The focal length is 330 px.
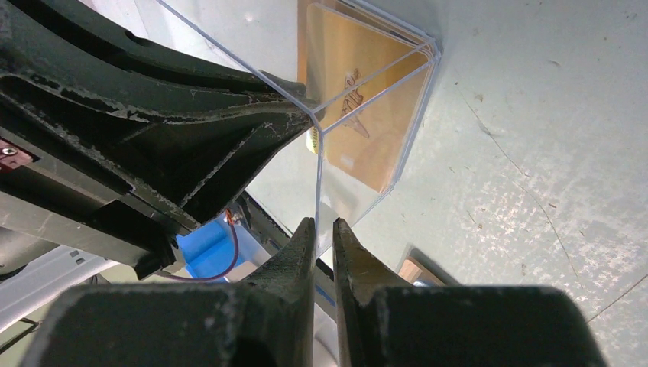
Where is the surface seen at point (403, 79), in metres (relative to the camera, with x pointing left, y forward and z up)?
(-0.030, 0.128, 0.041)

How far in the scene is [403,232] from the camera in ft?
0.677

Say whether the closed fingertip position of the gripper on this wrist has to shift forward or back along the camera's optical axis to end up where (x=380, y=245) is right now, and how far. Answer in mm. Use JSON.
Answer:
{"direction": "forward", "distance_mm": 89}

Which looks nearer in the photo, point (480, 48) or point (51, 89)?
point (51, 89)

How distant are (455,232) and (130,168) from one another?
14.8 cm

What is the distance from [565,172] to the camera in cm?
11.1

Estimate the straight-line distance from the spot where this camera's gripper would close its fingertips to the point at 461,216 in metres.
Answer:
0.068

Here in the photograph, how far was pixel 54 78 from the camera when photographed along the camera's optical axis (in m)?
0.069

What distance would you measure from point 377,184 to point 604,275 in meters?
0.107

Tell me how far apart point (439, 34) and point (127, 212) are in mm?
129

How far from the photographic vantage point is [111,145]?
0.095 m

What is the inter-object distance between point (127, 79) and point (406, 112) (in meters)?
0.105

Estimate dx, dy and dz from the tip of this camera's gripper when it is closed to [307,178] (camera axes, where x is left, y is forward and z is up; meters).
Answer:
(0.015, 0.119, 0.022)

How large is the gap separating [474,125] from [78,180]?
0.133 m

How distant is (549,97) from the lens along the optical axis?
10.1 centimetres

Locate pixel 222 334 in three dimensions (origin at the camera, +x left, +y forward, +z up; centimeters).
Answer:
(1.0, 3.1, -1.4)

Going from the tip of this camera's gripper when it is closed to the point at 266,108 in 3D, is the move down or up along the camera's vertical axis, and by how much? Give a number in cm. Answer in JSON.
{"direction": "up", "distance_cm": 4.8}

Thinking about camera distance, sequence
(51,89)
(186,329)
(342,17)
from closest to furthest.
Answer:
1. (186,329)
2. (51,89)
3. (342,17)

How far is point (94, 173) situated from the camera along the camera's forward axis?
9.1 centimetres

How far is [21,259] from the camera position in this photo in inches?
4.21

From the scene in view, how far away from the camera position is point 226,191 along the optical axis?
5.95 inches

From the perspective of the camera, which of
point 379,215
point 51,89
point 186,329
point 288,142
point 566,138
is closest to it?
point 186,329

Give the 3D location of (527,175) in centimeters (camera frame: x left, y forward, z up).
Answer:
(-7.5, 12.1, 0.4)

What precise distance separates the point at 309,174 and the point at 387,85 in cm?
13.5

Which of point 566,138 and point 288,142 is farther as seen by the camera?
point 288,142

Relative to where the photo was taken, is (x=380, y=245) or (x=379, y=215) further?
(x=380, y=245)

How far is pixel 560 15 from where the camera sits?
88 millimetres
